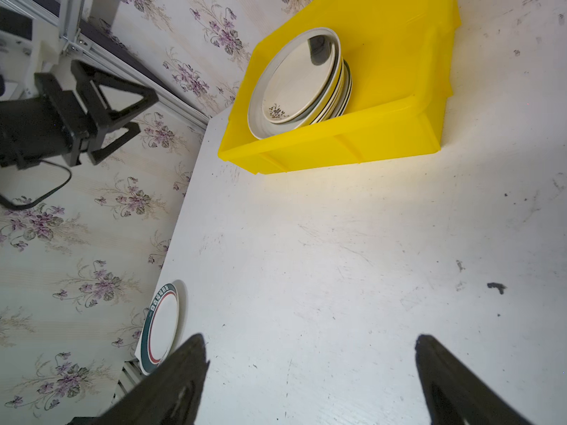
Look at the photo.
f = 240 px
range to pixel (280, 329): 34.0 cm
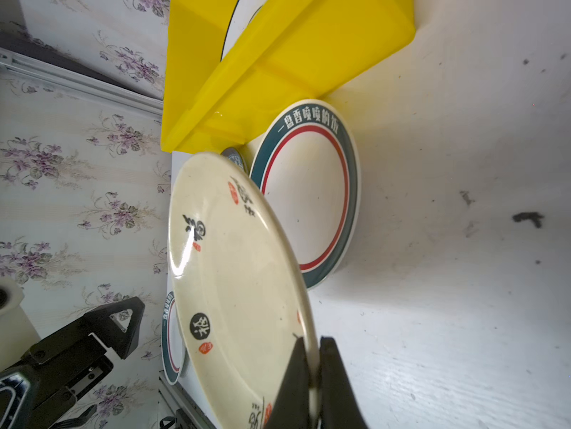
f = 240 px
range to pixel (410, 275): 15.9 cm
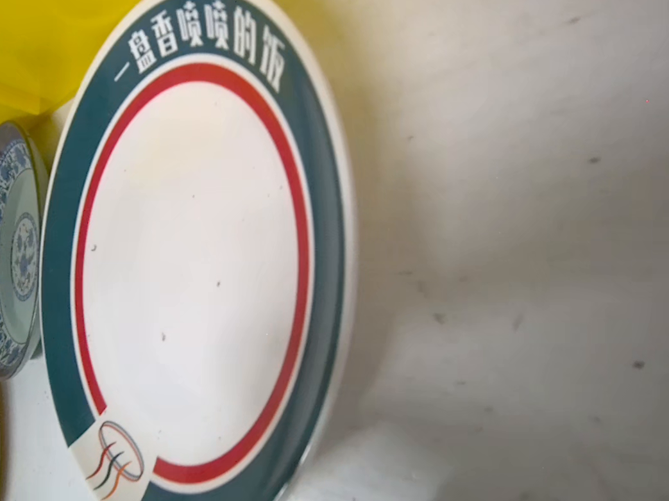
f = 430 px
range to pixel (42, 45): 17.3 cm
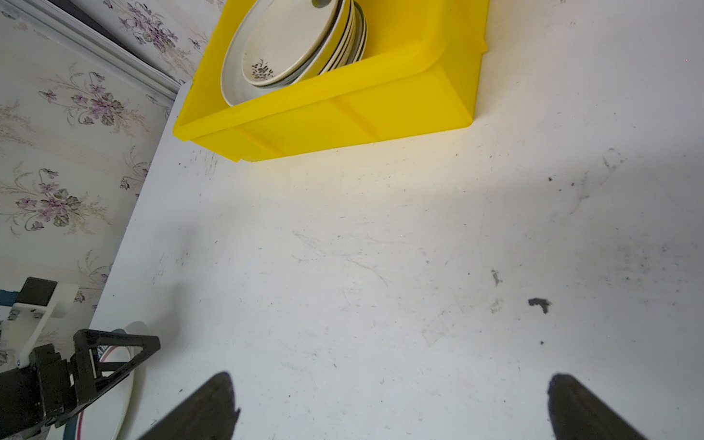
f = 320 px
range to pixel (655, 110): 17.6 cm
